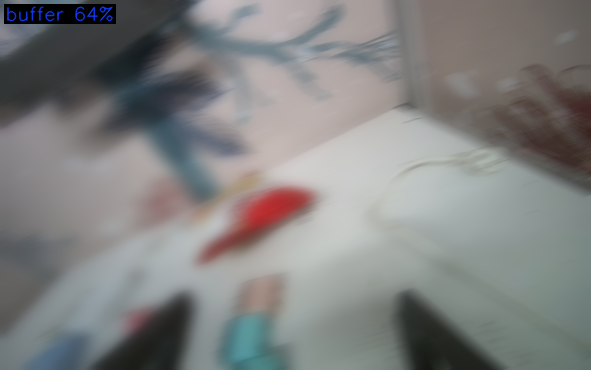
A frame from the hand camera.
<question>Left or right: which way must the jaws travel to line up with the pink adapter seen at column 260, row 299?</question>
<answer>left</answer>
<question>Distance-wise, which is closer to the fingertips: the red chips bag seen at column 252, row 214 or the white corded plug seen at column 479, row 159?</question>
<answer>red chips bag</answer>
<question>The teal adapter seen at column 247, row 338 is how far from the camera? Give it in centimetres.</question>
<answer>21.5</answer>
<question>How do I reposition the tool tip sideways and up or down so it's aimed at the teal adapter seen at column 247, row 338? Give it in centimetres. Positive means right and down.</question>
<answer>-4.8, +14.5</answer>
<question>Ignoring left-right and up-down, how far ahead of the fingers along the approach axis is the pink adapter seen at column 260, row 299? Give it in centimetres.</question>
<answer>9.7</answer>
